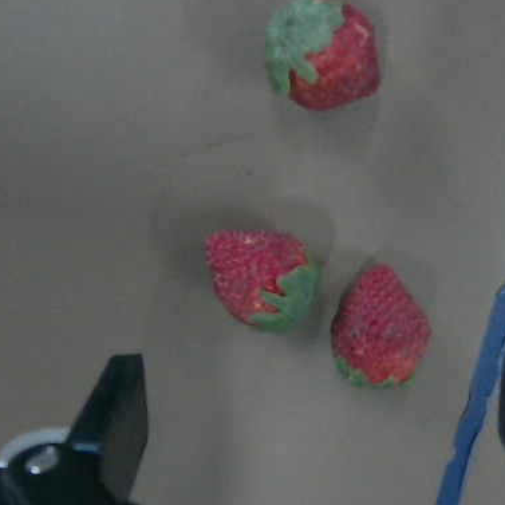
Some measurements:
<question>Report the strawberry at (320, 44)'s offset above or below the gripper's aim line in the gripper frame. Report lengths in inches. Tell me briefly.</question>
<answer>Shift 3.3 in up.</answer>
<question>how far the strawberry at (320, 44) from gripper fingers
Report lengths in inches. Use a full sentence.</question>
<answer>The separation between the fingertips and the strawberry at (320, 44) measures 3.4 in.</answer>
